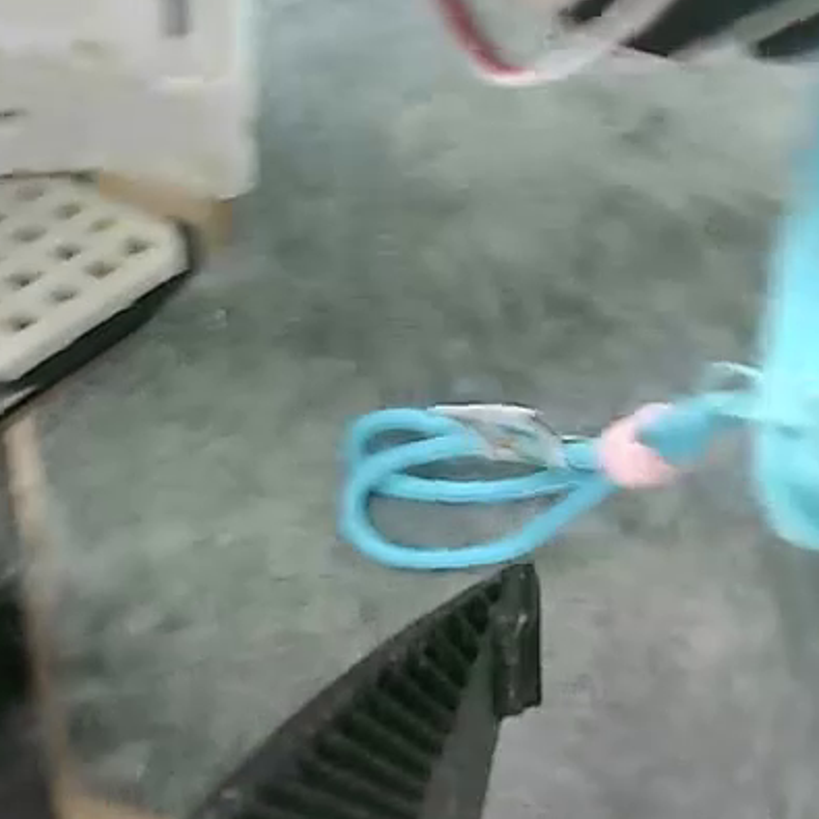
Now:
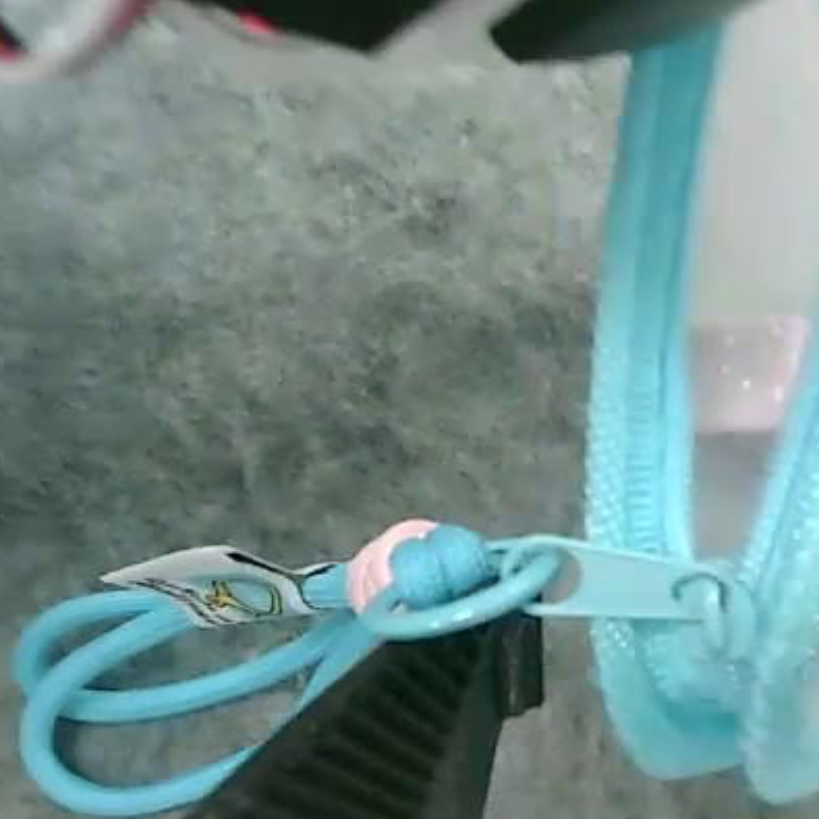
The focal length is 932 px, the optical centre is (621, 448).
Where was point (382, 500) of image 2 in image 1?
[587, 355]
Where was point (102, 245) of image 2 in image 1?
[399, 139]
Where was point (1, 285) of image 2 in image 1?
[330, 164]
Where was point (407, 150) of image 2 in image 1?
[626, 72]
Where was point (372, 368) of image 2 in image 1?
[584, 250]
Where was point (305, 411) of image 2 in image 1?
[534, 279]
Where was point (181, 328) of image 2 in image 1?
[450, 207]
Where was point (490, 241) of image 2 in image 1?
[685, 152]
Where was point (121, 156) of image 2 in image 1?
[415, 69]
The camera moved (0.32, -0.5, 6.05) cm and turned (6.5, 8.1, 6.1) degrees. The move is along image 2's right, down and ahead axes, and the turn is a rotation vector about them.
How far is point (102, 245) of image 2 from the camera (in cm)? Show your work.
In image 1: (399, 139)
Lens distortion: small
With the camera's turn undone = (399, 139) rotated by (-6.5, -8.1, -6.1) degrees = (236, 273)
Parallax in x = 236 - 102 = 134 px
Pixels from centre = 236 - 621 = -385 px
Depth = (focal length * move right - pixels from centre * move ahead) / parallax = (932 * 0.32 - (-385) * 6.05) / 134 = (298.24 - (-2329.25)) / 134 = 2627.49 / 134 = 19.6 cm
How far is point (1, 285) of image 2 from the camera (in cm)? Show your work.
In image 1: (330, 164)
Lens distortion: small
With the camera's turn undone = (330, 164) rotated by (-6.5, -8.1, -6.1) degrees = (163, 303)
Parallax in x = 163 - 1 = 162 px
Pixels from centre = 163 - 621 = -458 px
Depth = (focal length * move right - pixels from centre * move ahead) / parallax = (932 * 0.32 - (-458) * 6.05) / 162 = (298.24 - (-2770.9)) / 162 = 3069.14 / 162 = 18.9 cm
